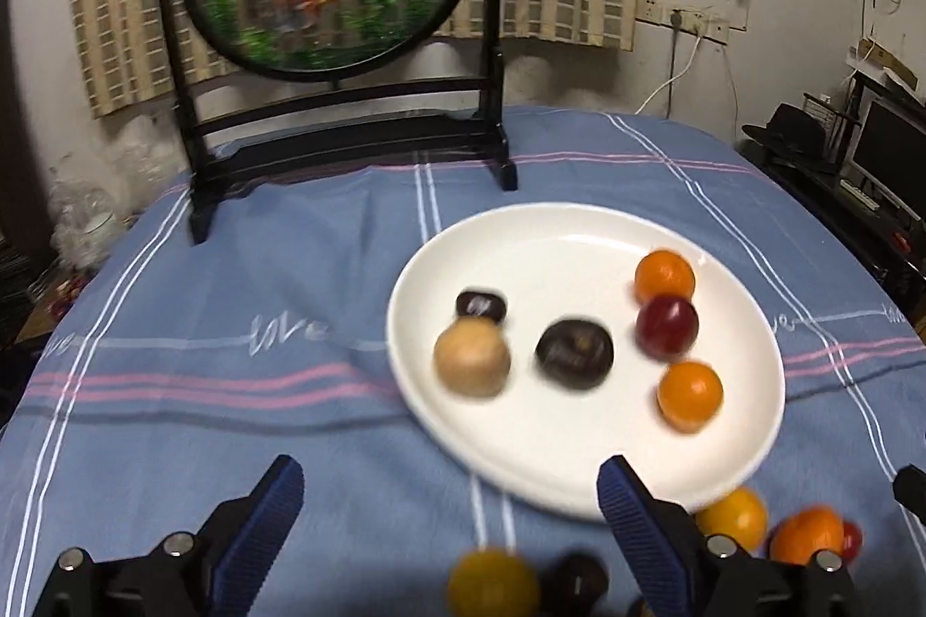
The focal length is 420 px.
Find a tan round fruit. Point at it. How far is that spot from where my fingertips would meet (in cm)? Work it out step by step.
Where the fingertips would meet: at (447, 454), depth ≈ 13.1 cm
Tan round fruit: at (472, 361), depth ≈ 21.9 cm
Forward = object depth − fingertip depth = 21.9 − 13.1 = 8.8 cm
Right of the fingertips ≈ 1.2 cm
Down from the fingertips ≈ -2.6 cm
Distance = √(forward² + right² + down²) = √(8.8² + 1.2² + (-2.6)²) = 9.3 cm
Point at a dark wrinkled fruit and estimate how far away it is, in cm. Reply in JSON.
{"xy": [575, 352], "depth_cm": 22.7}
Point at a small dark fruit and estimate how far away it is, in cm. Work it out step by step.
Location: (479, 306)
Edge pixels: (455, 301), (506, 310)
Size in pixels = √((506 − 455)² + (310 − 301)²) = 52 px
True size ≈ 3.1 cm
Depth = focal length × true size / size in pixels = 420 × 3.1 / 52 = 25.0 cm
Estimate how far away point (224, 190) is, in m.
0.443
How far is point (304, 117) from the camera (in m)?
0.955
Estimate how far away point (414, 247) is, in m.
0.344
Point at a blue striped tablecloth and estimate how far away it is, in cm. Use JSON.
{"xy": [243, 389], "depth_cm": 24.3}
